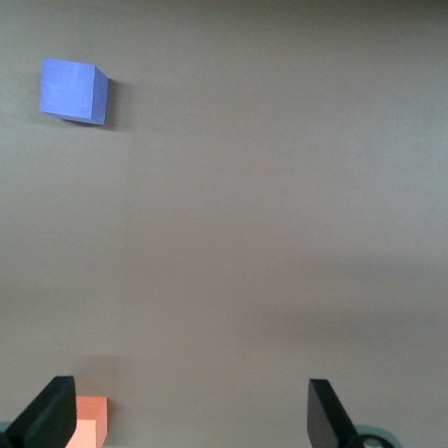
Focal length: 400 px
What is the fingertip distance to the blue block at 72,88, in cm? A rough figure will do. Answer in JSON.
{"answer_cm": 41}
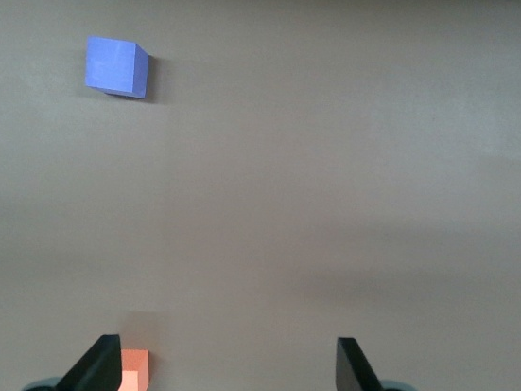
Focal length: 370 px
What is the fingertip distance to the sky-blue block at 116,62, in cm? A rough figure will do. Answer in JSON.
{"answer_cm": 41}
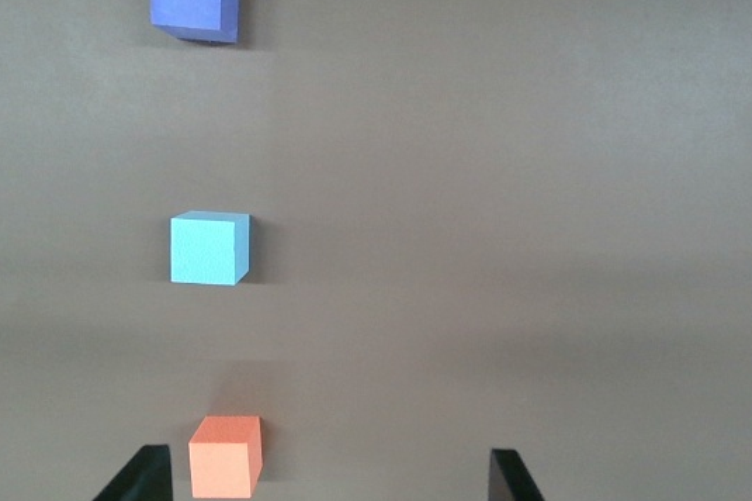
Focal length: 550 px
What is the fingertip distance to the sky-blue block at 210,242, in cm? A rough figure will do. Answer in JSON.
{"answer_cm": 37}
